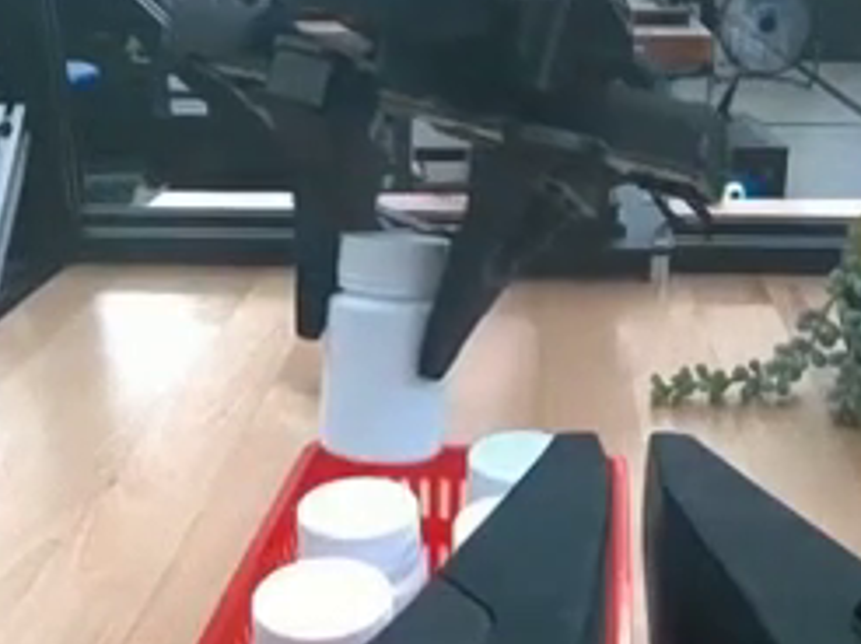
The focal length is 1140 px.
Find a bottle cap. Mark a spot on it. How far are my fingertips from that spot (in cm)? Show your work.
Where the fingertips would meet: pixel (618, 523), depth: about 10.9 cm
Bottle cap: pixel (386, 260), depth: about 35.4 cm
Forward = object depth - fingertip depth = 35.4 - 10.9 = 24.5 cm
Right of the fingertips: about -4.9 cm
Down from the fingertips: about -4.0 cm
Total distance = sqrt(forward^2 + right^2 + down^2) = sqrt(24.5^2 + (-4.9)^2 + (-4.0)^2) = 25.3 cm
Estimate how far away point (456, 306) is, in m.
0.354
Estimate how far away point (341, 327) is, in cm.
36.1
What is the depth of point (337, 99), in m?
0.349
